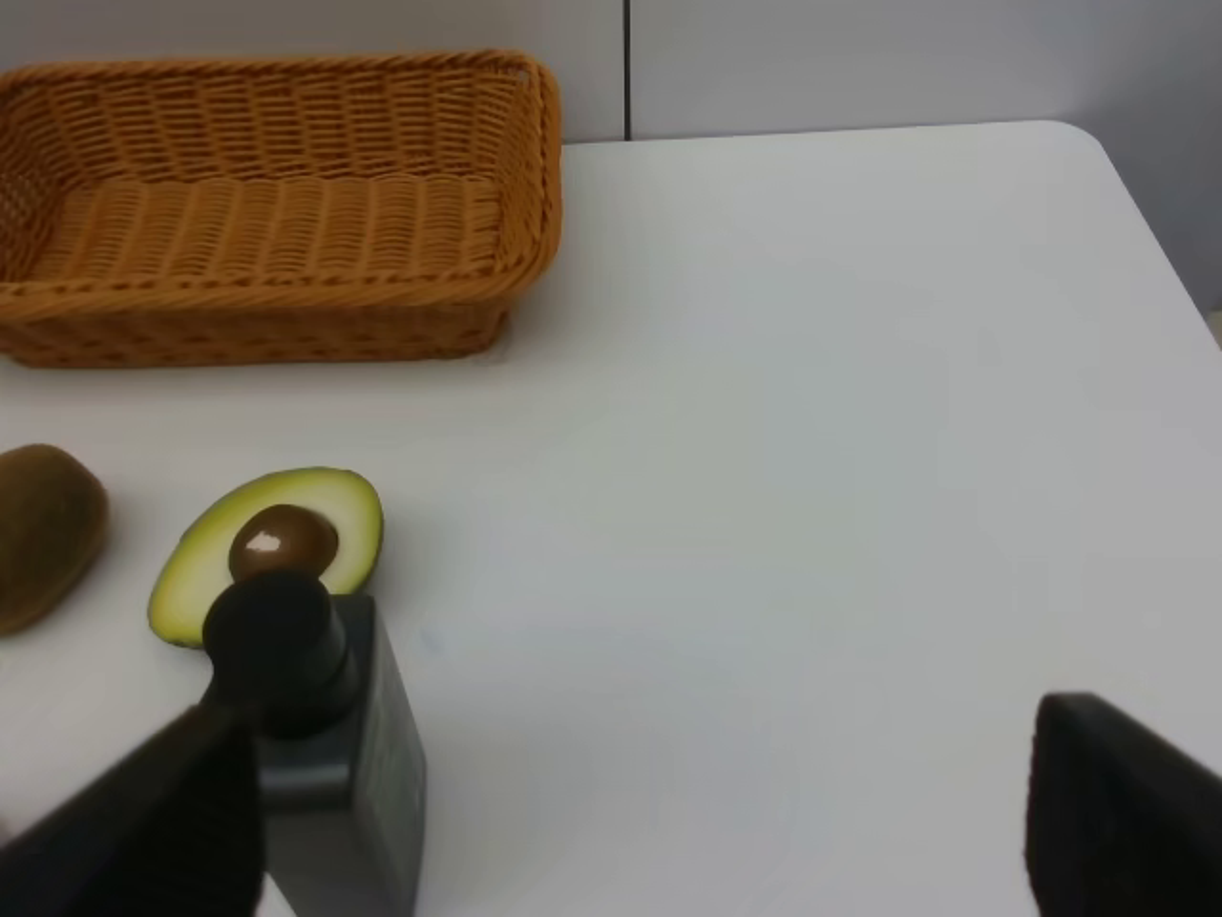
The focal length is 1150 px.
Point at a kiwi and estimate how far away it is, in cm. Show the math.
Pixel: (39, 535)
Edge pixels: (55, 447), (55, 608)
Apparent size = 608 - 447 = 161 px
True size ≈ 6.5 cm
Distance = focal length × true size / apparent size = 1150 × 6.5 / 161 = 46.4 cm
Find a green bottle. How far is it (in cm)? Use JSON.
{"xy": [329, 755], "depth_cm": 30.2}
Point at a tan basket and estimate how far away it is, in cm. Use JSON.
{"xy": [268, 213], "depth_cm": 62.8}
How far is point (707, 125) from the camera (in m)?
0.673
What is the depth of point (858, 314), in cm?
57.0
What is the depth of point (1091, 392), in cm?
53.0
